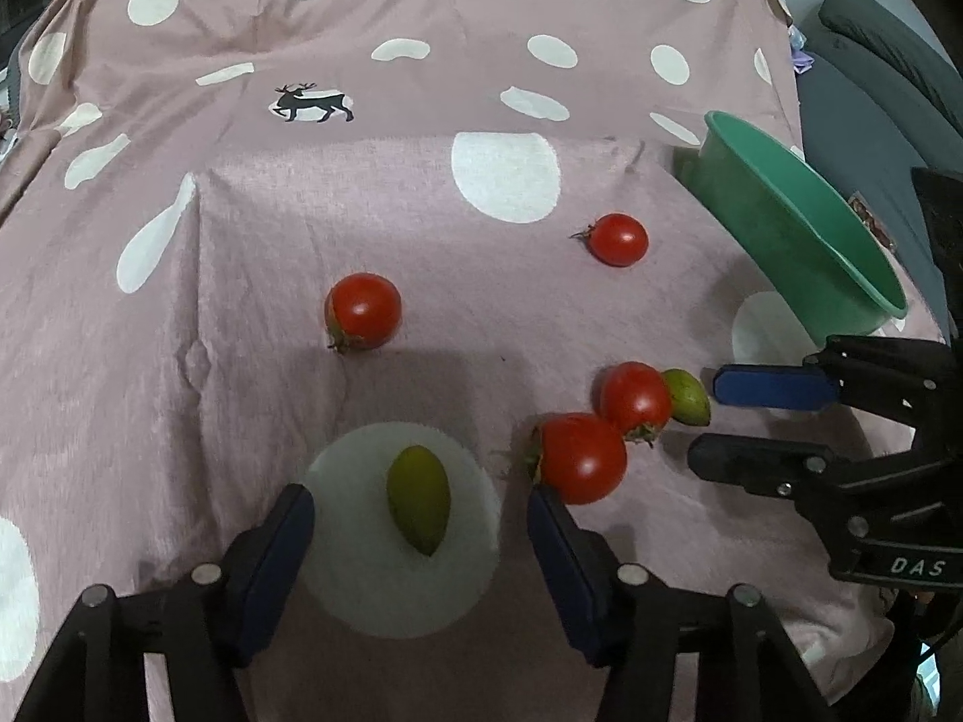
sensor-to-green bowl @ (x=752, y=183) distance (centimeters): 15.2
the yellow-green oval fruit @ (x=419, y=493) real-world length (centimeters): 3.1
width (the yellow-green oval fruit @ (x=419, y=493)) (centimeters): 1.8
